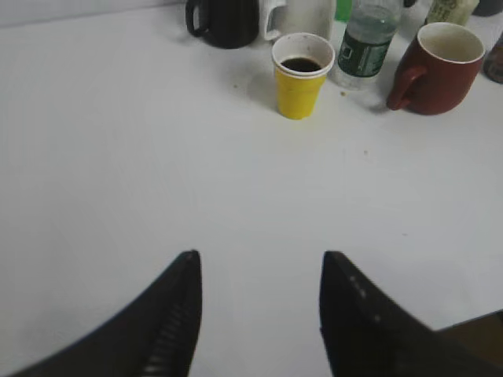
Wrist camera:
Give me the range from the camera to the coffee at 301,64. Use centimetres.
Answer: 46.9
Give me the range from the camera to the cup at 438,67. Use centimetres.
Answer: 43.9
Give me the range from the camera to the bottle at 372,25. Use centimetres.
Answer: 45.0
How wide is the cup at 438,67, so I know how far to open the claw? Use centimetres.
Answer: 8.8
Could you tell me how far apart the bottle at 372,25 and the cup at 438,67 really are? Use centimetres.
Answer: 8.8
